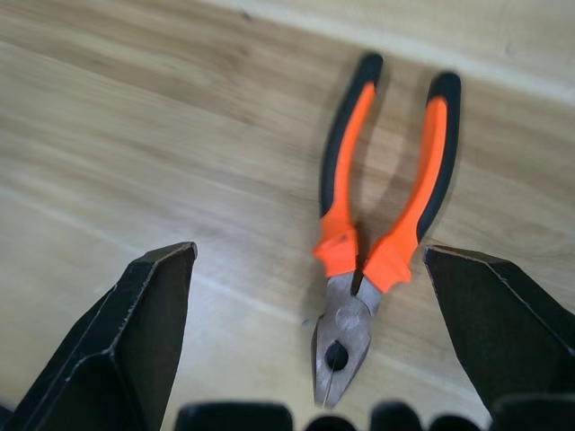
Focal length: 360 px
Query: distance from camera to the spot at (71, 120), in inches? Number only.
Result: 8.2
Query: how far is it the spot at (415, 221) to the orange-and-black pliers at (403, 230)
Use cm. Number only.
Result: 0.7
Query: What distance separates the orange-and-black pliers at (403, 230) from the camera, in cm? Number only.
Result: 15.9
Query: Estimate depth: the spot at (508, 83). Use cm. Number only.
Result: 17.2
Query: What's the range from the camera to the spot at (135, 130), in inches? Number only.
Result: 7.9
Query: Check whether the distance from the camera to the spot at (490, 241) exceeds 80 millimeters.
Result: yes
